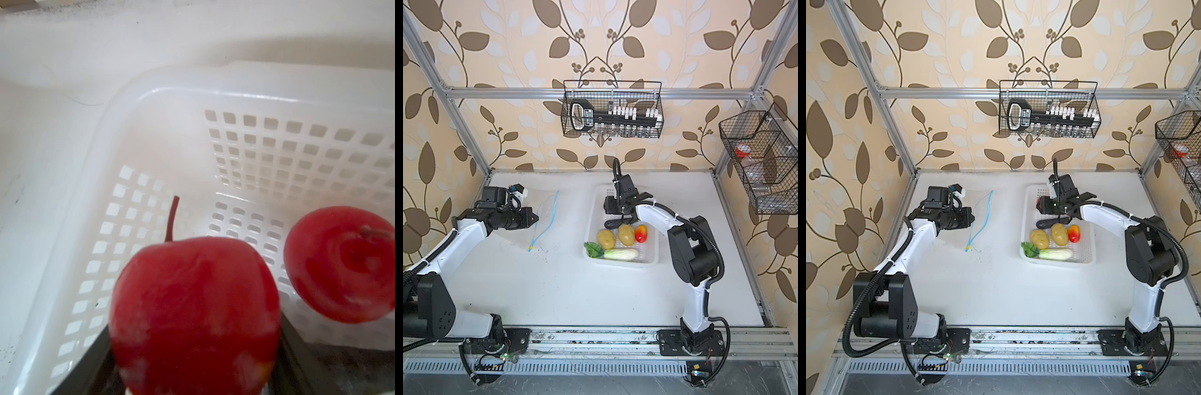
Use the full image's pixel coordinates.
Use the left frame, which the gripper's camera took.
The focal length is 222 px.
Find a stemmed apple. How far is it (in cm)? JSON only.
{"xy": [194, 307], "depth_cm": 6.2}
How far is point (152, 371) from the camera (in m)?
0.061
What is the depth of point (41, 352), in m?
0.109
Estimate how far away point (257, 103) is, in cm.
10.1
